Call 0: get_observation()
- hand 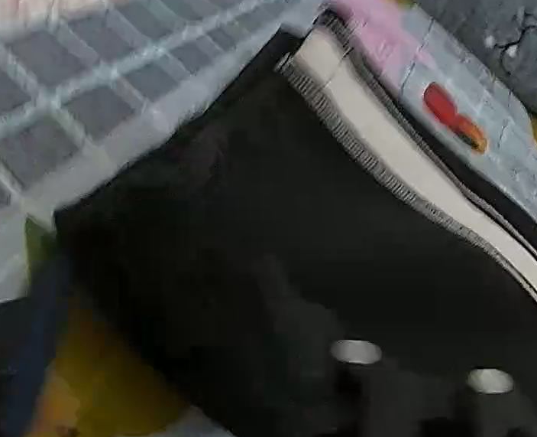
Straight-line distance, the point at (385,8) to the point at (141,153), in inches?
It comes to 14.0 inches.
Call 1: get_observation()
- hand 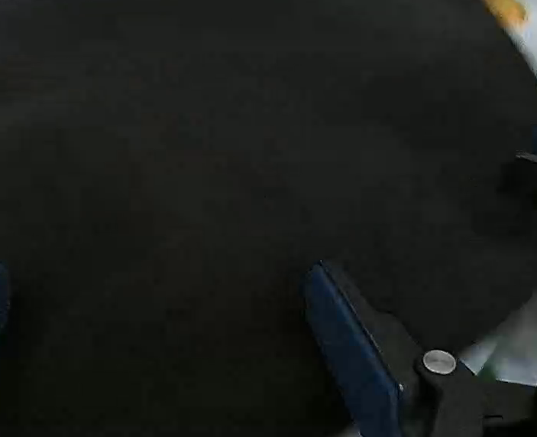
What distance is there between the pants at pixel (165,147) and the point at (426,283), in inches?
Approximately 4.0 inches.
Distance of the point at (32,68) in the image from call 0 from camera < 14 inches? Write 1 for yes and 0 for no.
1
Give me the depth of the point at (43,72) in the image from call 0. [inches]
About 6.7 inches.
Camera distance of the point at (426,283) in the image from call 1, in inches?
Estimated at 6.1 inches.
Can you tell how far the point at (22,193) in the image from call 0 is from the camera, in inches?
Its depth is about 5.4 inches.
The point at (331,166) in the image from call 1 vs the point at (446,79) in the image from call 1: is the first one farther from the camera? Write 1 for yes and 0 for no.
0
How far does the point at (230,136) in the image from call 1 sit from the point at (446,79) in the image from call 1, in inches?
About 4.1 inches, straight-line.
